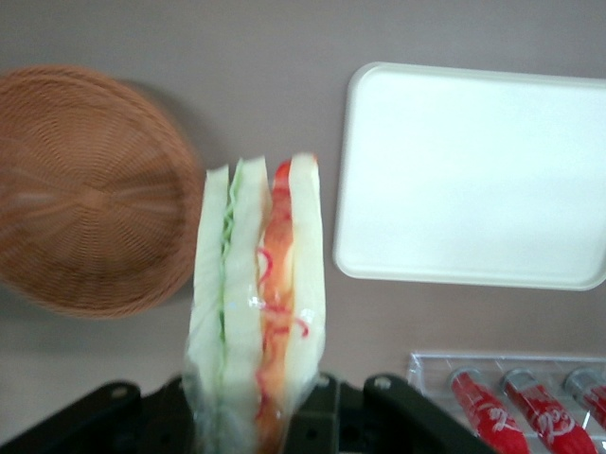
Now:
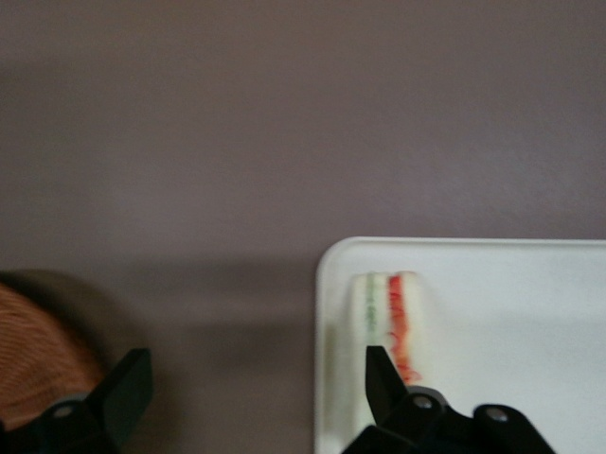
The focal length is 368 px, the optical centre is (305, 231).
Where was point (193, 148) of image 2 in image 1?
out of view
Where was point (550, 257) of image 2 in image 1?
[510, 92]
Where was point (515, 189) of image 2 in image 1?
[498, 43]
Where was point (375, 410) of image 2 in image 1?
on the gripper
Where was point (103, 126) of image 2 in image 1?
out of view
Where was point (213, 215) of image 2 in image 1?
[288, 45]
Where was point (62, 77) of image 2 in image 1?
out of view
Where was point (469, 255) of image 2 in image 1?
[461, 88]
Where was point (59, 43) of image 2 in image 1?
out of view
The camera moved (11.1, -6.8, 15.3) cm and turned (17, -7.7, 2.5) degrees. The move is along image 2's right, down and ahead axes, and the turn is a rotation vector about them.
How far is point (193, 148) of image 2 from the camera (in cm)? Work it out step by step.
In image 1: out of view, so can't triangulate
Depth by eye ≈ 31.1 cm
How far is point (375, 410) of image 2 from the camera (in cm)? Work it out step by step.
In image 1: it moves with the camera, so can't triangulate
Depth by eye ≈ 13.0 cm
